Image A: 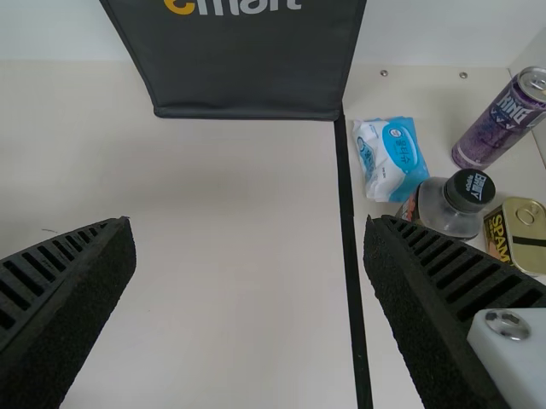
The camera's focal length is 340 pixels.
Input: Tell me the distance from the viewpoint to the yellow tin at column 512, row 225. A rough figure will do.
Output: 17 inches
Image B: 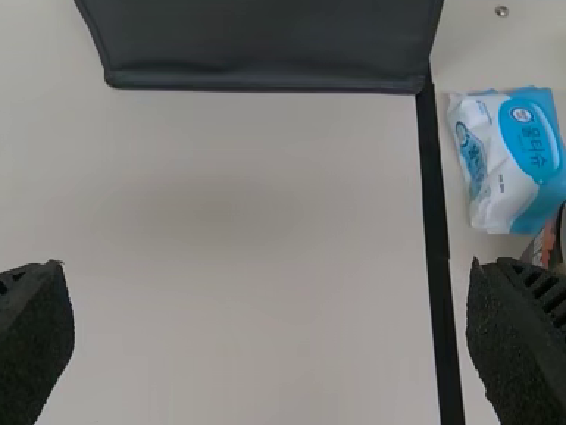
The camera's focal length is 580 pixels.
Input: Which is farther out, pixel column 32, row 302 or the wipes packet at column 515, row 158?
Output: the wipes packet at column 515, row 158
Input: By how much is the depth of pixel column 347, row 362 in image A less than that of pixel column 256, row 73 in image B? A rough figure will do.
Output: 6 inches
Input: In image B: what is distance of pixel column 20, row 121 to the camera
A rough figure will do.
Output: 21 inches
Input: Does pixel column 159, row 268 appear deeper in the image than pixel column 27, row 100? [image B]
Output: no
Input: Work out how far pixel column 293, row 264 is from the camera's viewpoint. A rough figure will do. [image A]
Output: 17 inches
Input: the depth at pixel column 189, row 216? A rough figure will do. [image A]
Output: 18 inches
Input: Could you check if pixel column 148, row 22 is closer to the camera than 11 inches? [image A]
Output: no
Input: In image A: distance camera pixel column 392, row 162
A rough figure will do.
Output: 18 inches
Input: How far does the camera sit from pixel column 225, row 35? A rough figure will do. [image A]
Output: 16 inches
